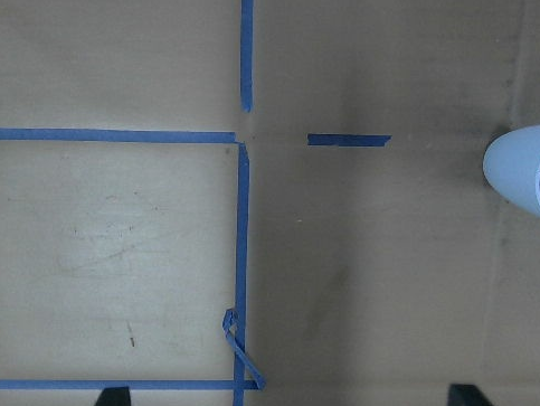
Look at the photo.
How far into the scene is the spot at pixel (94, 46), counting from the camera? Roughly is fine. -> 0.43 m.
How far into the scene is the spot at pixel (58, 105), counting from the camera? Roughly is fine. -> 0.44 m.
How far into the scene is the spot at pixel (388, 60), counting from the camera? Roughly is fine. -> 0.45 m.
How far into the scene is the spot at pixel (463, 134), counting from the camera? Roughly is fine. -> 0.47 m.
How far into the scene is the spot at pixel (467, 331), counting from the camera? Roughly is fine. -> 0.51 m.
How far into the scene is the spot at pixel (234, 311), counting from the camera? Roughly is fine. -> 0.49 m.
